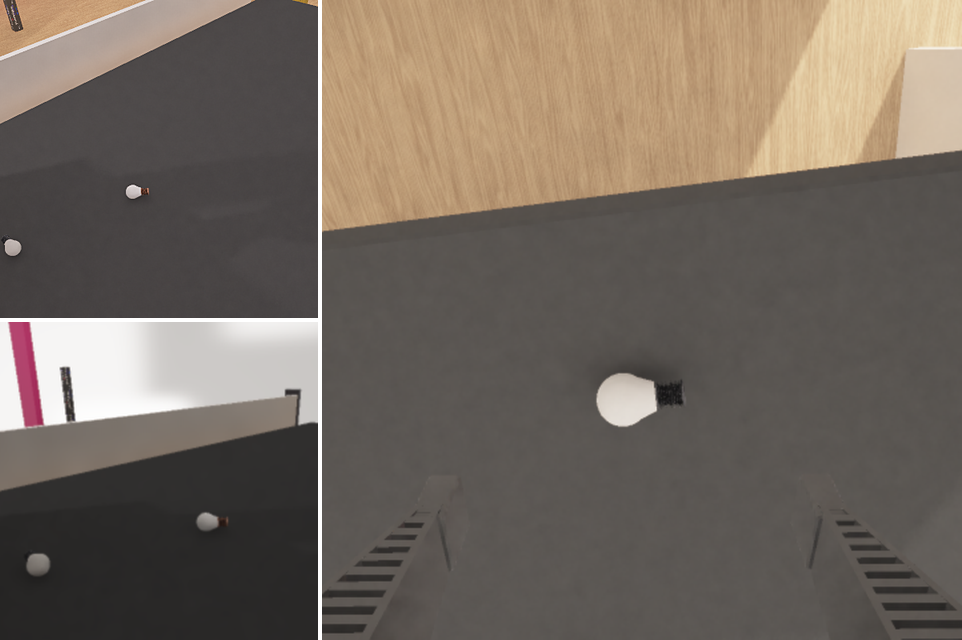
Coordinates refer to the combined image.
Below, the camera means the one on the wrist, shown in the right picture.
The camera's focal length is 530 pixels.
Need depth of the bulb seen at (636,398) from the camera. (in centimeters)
around 24.8 centimeters
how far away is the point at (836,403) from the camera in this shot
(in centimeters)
around 27.8 centimeters
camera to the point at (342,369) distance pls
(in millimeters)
around 261 millimeters
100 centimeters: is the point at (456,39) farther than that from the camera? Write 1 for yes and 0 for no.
0
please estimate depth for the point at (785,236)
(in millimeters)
around 236 millimeters
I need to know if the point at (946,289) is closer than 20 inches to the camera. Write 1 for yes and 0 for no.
1
